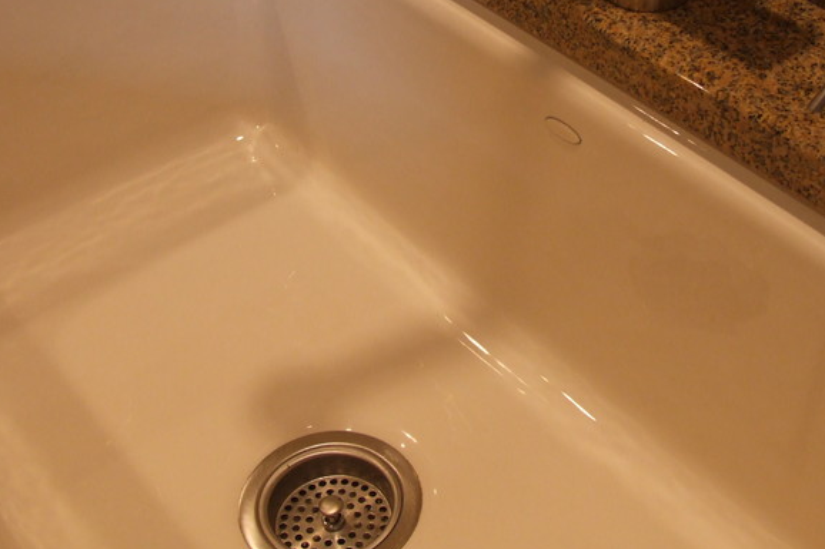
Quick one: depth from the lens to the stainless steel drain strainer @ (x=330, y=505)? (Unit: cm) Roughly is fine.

I'd estimate 92cm.

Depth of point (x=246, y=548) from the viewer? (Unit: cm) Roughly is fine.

The depth is 89cm.

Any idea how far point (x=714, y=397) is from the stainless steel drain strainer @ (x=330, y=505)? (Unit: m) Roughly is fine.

It's about 0.25m.

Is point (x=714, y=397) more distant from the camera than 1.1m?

No.

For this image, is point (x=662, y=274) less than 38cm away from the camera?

No.

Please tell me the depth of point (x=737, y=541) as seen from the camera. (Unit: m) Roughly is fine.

I'd estimate 0.88m.

